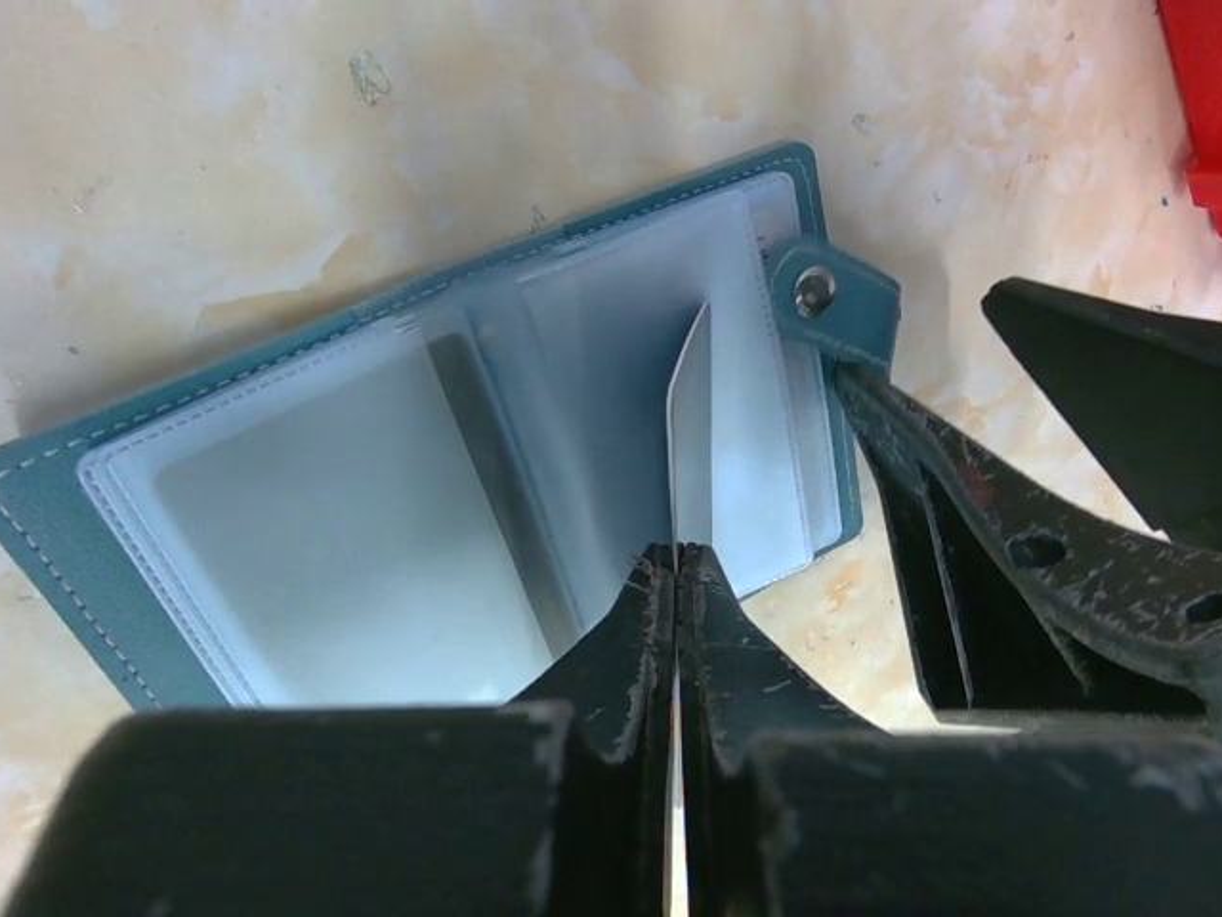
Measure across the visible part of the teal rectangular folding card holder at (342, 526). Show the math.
True span ≈ 17.1 cm
Opposite edges: (83, 641), (896, 314)
Span in the image = √((896 - 83)² + (641 - 314)²) = 876 px
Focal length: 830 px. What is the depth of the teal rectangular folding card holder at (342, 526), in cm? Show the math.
Distance = focal length · true span / span in the image = 830 · 17.1 / 876 = 16.2 cm
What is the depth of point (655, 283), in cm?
16.5
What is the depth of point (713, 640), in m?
0.097
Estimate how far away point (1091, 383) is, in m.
0.181
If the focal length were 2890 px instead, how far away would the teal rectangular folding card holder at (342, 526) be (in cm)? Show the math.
Distance = focal length · true span / span in the image = 2890 · 17.1 / 876 = 56.4 cm
